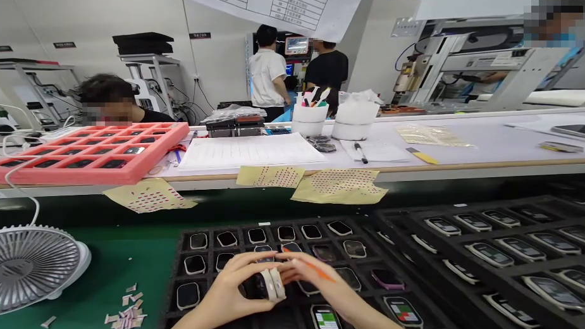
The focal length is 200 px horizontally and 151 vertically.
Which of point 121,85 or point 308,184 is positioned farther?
point 121,85

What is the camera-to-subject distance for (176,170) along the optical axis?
35.6 centimetres

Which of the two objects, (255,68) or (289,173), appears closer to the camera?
(289,173)

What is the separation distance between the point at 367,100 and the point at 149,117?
1.116 meters

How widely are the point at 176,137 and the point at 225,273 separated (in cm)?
42.9

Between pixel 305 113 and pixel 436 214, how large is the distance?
0.427 meters

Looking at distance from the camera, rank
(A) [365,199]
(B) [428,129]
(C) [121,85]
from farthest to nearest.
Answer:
(C) [121,85] > (B) [428,129] > (A) [365,199]

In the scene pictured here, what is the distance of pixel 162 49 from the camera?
1.798 meters

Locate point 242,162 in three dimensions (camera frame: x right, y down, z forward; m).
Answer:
(-0.102, -0.007, 0.408)

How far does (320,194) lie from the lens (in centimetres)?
45.5

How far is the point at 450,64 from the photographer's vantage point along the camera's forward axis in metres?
1.288

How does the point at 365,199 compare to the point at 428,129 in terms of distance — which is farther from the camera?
the point at 428,129

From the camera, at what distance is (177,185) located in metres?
0.355

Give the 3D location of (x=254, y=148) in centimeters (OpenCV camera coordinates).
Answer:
(-9.1, -4.9, 47.6)

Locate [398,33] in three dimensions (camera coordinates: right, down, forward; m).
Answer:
(1.119, -1.922, 2.768)

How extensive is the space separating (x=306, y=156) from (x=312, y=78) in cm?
189.1

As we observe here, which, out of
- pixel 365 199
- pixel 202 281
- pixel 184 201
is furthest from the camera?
pixel 365 199

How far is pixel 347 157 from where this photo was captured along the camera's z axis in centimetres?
46.2

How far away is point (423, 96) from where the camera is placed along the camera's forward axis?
154.1 centimetres

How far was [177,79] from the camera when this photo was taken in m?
2.599

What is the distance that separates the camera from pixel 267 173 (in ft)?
1.236

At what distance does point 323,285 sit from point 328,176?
0.236m

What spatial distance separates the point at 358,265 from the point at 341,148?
12.89 inches
